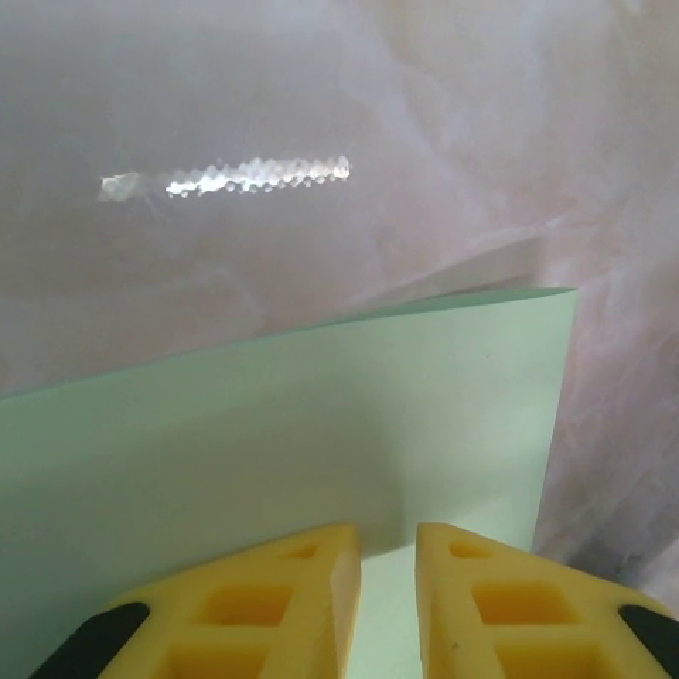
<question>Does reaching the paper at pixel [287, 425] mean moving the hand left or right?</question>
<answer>Pretty sure it's left.</answer>
